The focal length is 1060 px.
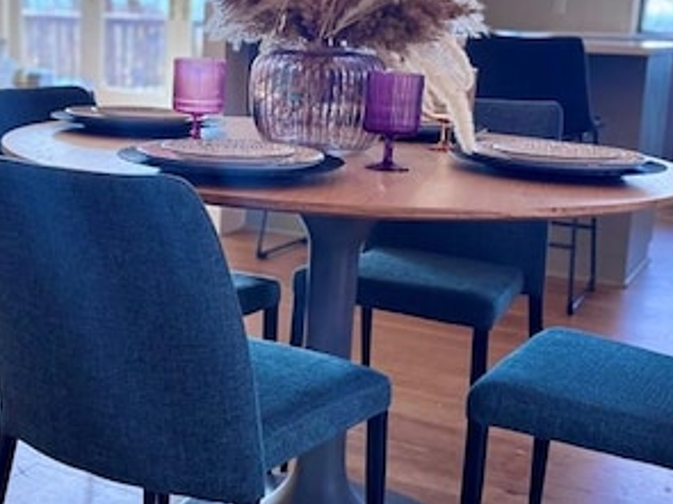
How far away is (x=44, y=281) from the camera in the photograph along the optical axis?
4.14 feet

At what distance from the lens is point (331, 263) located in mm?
1865

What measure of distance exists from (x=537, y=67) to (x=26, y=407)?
8.67ft

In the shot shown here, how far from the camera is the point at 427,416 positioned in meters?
2.68

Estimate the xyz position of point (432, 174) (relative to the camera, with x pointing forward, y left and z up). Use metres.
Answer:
(1.65, -0.15, 0.12)

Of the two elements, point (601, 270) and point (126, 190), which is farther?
point (601, 270)

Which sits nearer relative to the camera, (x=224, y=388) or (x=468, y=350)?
(x=224, y=388)

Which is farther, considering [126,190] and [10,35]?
[10,35]

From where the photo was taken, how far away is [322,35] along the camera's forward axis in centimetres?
171

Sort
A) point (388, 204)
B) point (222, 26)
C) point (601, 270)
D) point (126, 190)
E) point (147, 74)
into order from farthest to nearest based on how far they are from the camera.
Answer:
1. point (147, 74)
2. point (601, 270)
3. point (222, 26)
4. point (388, 204)
5. point (126, 190)

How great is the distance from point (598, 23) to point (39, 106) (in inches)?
220

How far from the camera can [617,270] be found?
4.13 meters

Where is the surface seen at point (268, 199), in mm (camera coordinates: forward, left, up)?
(1361, 89, 68)

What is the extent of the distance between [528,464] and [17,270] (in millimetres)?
1489

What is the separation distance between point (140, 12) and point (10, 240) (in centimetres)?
750

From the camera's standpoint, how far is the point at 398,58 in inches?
68.9

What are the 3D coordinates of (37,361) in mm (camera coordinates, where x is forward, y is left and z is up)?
(1340, 385, -141)

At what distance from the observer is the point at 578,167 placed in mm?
1619

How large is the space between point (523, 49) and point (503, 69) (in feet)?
0.35

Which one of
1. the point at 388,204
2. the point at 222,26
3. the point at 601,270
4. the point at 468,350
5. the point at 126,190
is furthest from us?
the point at 601,270

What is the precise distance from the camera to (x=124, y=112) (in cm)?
199

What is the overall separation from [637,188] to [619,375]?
292mm

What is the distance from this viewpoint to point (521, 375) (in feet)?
5.39
